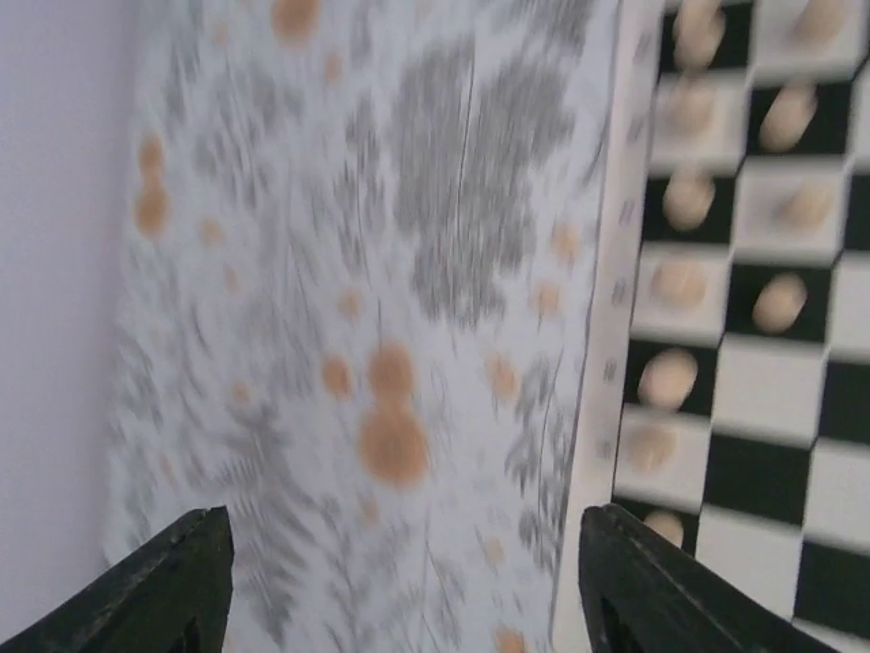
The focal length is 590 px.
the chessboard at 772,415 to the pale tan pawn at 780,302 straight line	0.05 m
